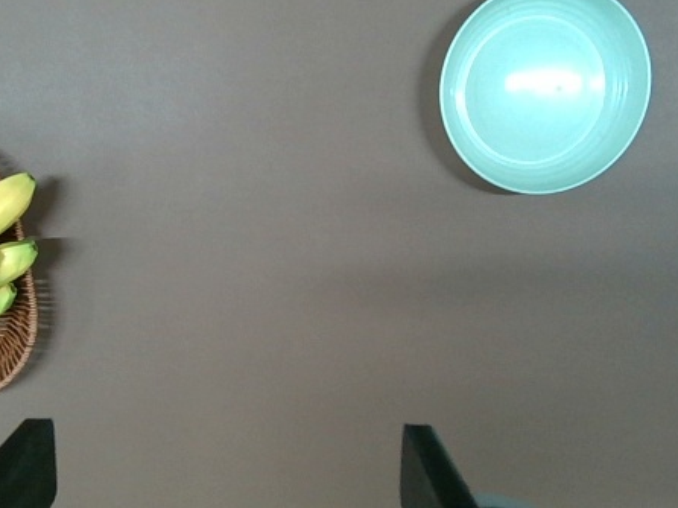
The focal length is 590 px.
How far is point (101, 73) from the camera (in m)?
0.574
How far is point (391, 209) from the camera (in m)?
0.594
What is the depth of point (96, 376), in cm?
62.9
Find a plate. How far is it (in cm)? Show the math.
Position in the image: (546, 76)
Opposite edges: (468, 163), (624, 7)
Span in the image = sqrt((624 - 468)^2 + (163 - 7)^2) = 221 px
True span ≈ 19.5 cm
Distance from the camera = focal length * true span / span in the image = 590 * 19.5 / 221 = 52.1 cm
